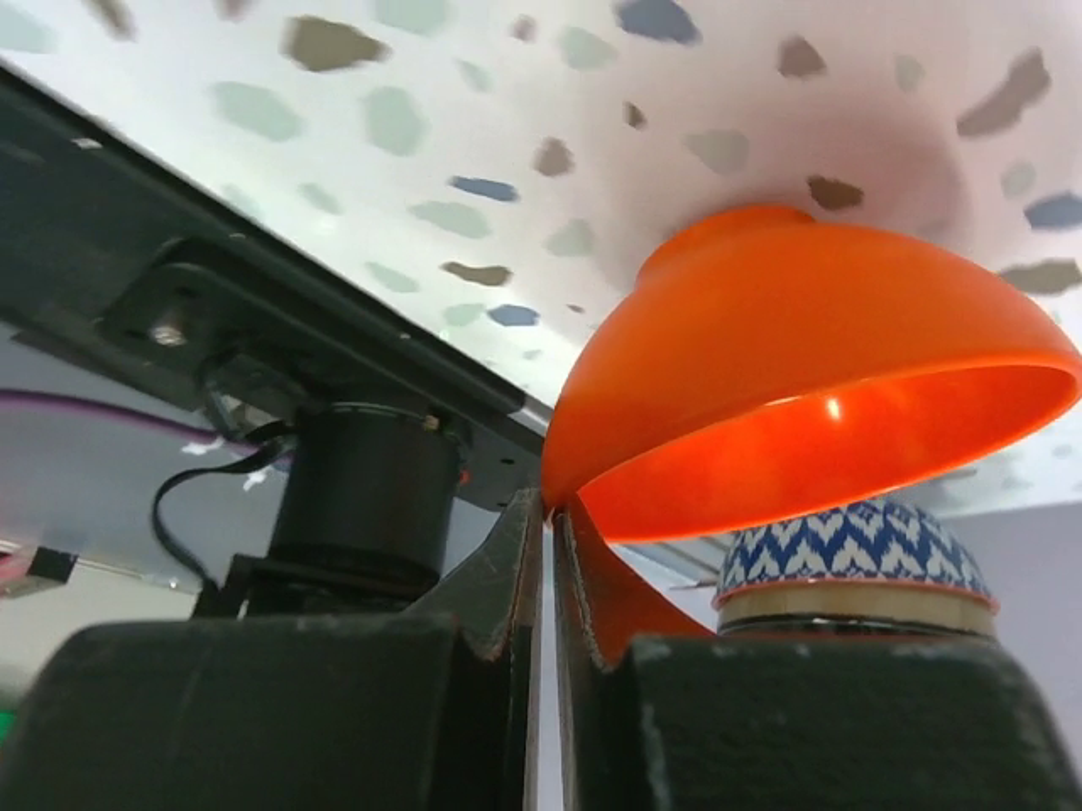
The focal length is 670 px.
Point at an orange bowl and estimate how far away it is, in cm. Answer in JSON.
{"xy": [795, 364], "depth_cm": 10.0}
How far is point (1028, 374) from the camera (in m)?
0.135
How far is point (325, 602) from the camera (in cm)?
19.7
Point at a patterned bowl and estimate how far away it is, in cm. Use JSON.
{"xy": [876, 539], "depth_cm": 25.7}
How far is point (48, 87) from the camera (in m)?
0.148
